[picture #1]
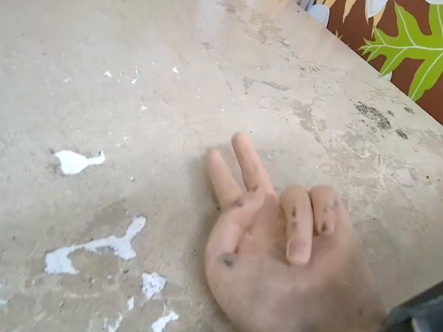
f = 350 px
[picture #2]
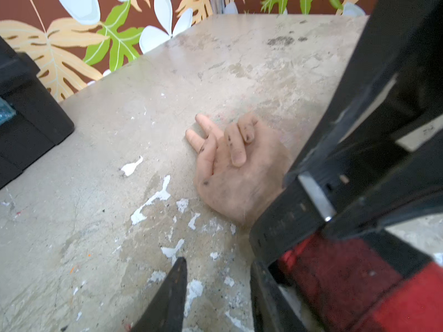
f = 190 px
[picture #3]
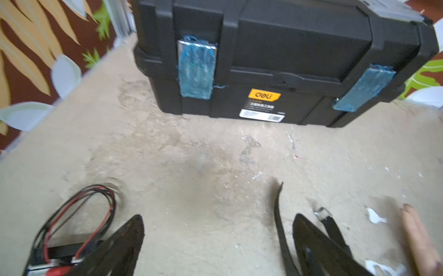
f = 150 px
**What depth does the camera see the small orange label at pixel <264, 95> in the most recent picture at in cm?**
Around 25.3 cm.

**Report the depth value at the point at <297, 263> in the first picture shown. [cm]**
Approximately 17.1 cm.

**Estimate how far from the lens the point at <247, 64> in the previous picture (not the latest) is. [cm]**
The depth is 36.4 cm.

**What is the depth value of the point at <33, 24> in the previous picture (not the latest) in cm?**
Somewhere near 36.8 cm.

